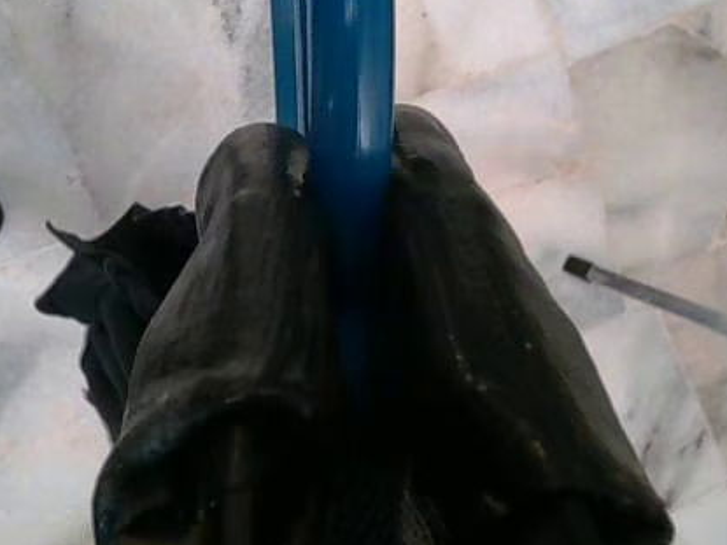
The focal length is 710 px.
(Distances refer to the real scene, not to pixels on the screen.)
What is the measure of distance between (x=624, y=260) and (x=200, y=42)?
59.2 centimetres

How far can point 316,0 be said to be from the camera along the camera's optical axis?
0.073 meters

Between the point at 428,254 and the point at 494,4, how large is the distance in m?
0.843

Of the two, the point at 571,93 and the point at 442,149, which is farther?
the point at 571,93

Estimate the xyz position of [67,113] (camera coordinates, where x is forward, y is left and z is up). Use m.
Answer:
(0.688, 0.297, 0.160)

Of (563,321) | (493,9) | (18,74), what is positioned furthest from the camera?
(493,9)

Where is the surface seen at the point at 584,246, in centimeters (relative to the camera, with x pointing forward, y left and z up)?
(91.4, -27.8, 3.4)

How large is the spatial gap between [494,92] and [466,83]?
0.125 feet

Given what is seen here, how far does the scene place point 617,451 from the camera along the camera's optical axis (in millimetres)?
75

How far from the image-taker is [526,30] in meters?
0.850

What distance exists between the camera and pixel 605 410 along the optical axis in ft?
0.242

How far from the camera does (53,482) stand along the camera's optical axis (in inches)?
28.78

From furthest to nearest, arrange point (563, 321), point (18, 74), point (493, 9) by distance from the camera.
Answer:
point (493, 9)
point (18, 74)
point (563, 321)

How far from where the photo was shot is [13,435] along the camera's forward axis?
712mm

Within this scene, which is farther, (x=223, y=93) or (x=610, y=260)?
(x=610, y=260)

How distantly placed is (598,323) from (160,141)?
0.595m

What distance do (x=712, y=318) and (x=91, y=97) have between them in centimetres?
70.0

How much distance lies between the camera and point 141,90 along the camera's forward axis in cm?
70.8

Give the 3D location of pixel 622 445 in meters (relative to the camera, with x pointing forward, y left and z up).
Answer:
(0.075, -0.027, -0.018)

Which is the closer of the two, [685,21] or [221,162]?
[221,162]

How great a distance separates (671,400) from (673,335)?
0.292 feet

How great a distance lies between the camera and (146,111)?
28.04 inches

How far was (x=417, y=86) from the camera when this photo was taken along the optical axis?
2.676ft
